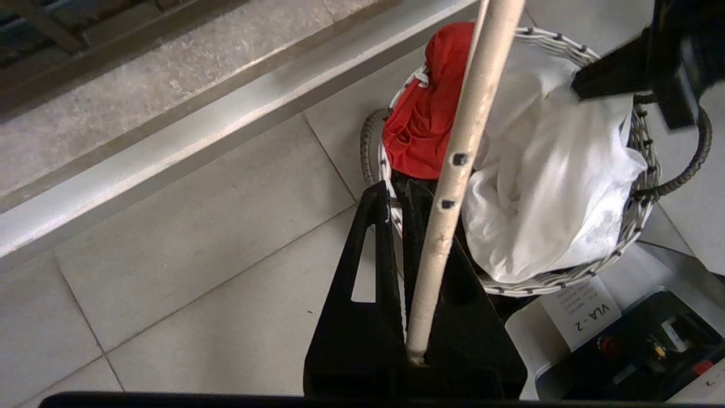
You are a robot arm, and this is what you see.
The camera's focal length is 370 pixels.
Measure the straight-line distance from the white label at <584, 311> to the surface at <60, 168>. 788 millimetres
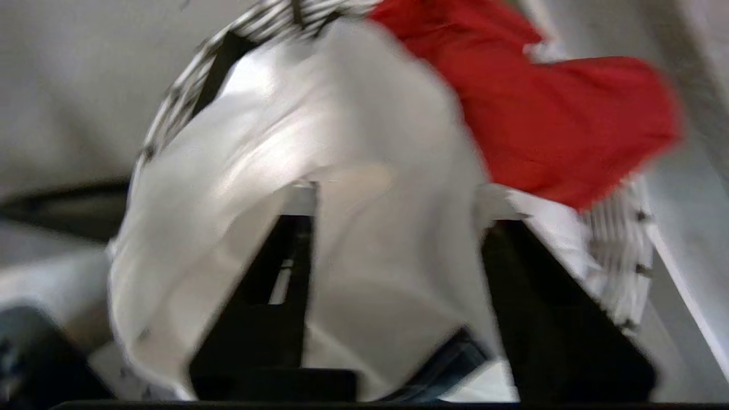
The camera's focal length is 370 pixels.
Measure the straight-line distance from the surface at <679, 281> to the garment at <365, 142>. 633 millimetres
